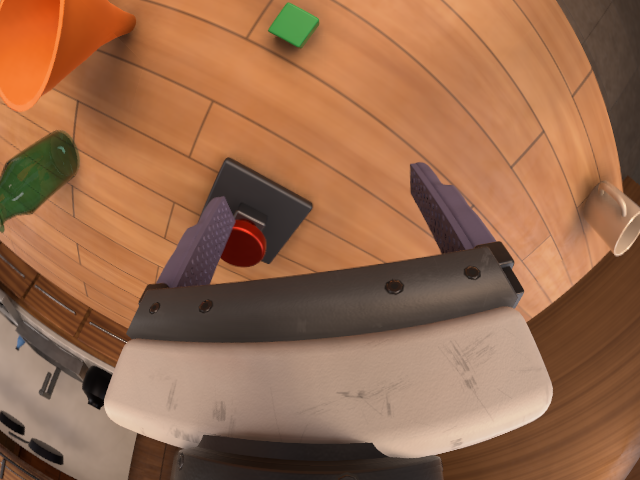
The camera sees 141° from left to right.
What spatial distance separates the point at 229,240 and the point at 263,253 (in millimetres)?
37

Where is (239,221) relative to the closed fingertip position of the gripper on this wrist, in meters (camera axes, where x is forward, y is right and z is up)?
(0.092, -0.076, -0.010)

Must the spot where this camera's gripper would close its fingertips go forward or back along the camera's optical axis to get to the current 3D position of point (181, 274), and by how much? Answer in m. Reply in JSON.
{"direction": "back", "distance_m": 0.050}

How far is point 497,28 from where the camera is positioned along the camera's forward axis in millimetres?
152

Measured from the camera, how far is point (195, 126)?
0.755ft

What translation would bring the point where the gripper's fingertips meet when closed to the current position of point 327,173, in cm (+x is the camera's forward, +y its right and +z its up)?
(11.8, 1.0, 4.2)

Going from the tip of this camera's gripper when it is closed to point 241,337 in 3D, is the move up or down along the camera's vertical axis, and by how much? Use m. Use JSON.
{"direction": "down", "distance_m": 0.051}

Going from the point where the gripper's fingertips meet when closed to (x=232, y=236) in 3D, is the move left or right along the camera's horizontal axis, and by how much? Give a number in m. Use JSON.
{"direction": "left", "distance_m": 0.082}

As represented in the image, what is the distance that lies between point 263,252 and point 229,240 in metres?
0.04

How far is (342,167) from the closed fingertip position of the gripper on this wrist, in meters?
0.13

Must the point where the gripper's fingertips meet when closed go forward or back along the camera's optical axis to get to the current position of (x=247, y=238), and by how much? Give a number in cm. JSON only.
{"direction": "forward", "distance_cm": 9.3}

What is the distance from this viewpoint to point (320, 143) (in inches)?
9.71

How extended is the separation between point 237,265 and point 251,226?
5.1 cm

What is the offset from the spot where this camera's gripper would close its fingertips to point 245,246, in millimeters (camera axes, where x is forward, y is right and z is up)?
(99, -71, -34)

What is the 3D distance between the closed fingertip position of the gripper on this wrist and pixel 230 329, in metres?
0.11

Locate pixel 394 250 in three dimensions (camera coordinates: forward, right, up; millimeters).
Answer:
(338, 99, -14)

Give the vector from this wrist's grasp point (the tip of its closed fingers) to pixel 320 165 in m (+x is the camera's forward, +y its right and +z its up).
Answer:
(0.112, 0.003, 0.049)

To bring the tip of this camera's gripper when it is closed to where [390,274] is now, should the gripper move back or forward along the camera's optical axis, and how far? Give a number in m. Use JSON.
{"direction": "back", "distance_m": 0.087}

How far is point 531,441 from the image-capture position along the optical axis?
3.383 feet

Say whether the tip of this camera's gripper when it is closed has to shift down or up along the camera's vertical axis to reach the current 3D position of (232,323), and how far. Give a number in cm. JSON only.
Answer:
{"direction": "down", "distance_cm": 4.9}
